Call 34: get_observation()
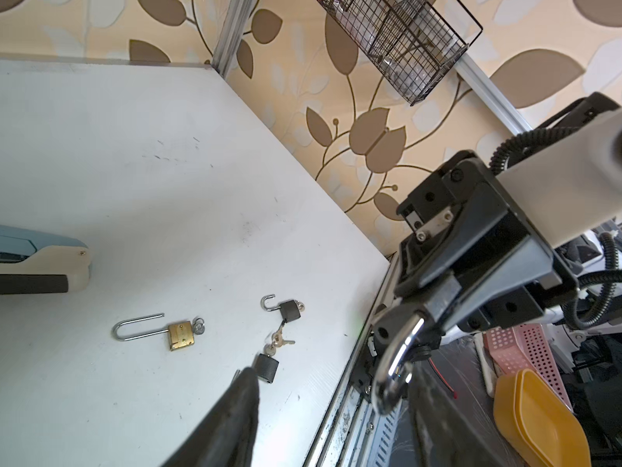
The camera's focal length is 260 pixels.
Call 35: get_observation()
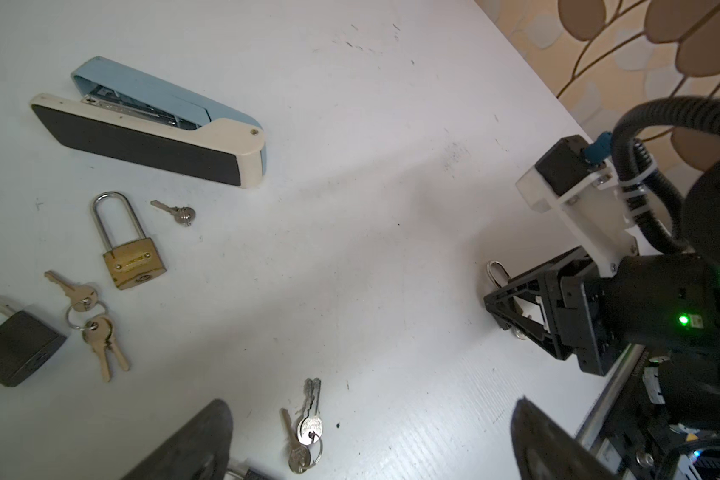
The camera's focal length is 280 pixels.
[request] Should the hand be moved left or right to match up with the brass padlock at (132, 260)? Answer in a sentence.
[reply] The answer is left.
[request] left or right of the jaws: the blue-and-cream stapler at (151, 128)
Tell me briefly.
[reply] Left for the blue-and-cream stapler at (151, 128).
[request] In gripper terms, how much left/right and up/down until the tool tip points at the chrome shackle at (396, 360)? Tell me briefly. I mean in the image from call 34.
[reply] 0.9 inches right and 0.5 inches up, then it's aligned.
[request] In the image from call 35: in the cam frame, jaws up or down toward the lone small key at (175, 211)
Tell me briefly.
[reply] Up in the wrist-cam view.
